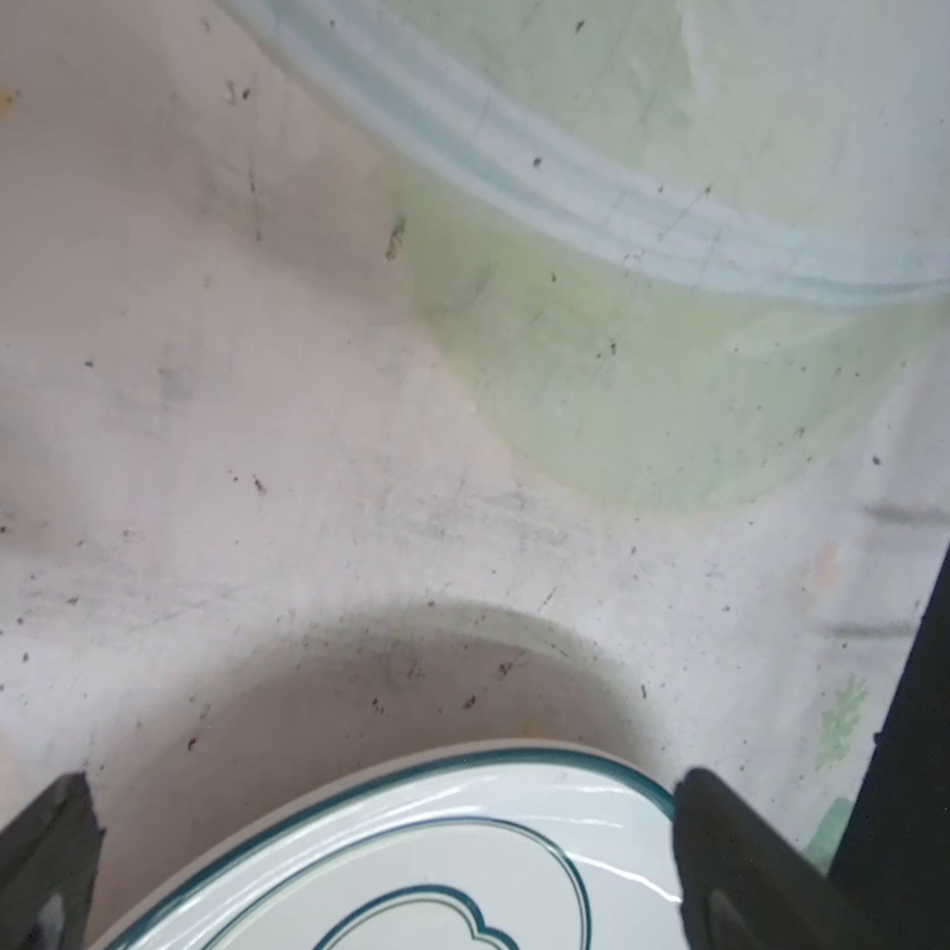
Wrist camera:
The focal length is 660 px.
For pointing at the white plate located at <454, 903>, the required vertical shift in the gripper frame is down.
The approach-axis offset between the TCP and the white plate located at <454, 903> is 4 cm.
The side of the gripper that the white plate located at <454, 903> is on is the right.
